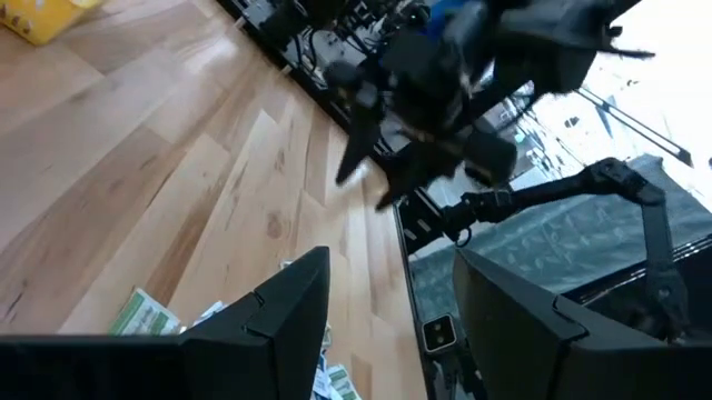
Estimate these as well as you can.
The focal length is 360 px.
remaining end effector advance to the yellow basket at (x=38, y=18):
18.7 cm.
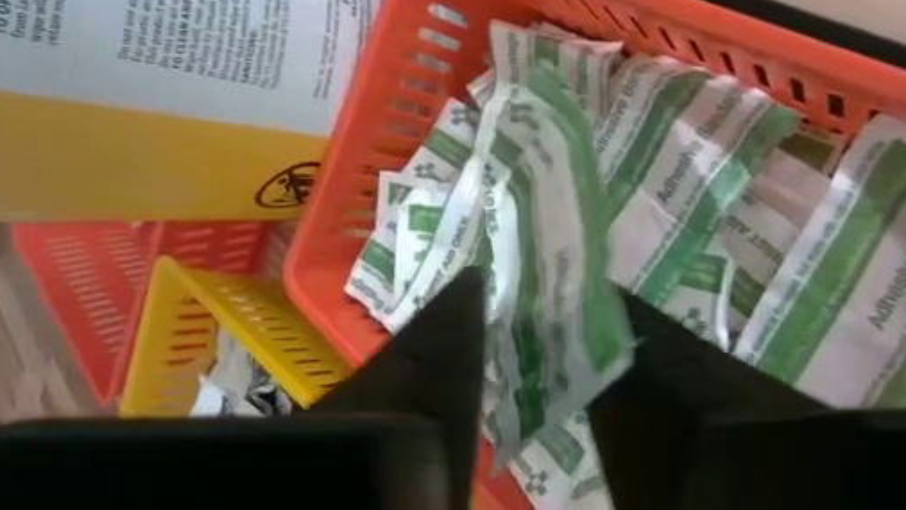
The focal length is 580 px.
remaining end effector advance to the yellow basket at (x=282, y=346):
5.9 cm.
